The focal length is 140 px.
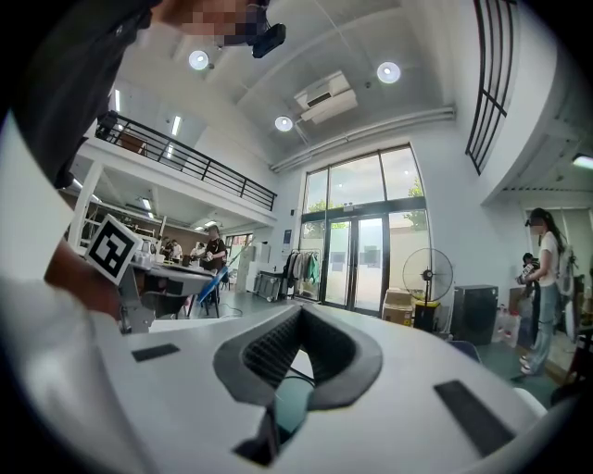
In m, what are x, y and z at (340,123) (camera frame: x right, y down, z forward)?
(1.380, -3.907, 4.058)

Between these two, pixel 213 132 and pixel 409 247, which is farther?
pixel 213 132

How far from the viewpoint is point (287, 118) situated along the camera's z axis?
3.485 meters

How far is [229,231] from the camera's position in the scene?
7067mm

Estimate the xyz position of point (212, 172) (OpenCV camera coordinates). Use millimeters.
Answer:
(-2755, -1939, 3731)

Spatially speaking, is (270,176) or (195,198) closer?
(195,198)

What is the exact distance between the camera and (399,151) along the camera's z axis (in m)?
3.313

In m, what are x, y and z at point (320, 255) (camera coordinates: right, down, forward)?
(0.552, 0.616, 3.999)

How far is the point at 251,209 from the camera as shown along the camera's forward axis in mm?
4433

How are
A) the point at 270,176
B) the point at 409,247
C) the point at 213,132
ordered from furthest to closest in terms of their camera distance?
1. the point at 270,176
2. the point at 213,132
3. the point at 409,247

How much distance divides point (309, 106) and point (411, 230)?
13.015 ft

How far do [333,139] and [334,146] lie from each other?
26.6cm

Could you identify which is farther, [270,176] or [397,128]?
[270,176]

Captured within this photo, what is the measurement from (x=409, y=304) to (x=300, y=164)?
5558 millimetres

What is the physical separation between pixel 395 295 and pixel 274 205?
16.259ft

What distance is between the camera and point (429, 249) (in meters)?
2.370

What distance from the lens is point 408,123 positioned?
2.663 metres

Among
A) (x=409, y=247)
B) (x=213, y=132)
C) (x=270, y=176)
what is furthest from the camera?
(x=270, y=176)

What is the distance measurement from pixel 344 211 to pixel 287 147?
409.0cm

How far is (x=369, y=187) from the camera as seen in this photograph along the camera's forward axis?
12.198 feet

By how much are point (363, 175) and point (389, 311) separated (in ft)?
12.151

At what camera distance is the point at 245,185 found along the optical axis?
454.8cm

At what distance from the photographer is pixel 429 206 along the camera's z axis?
246.4 centimetres
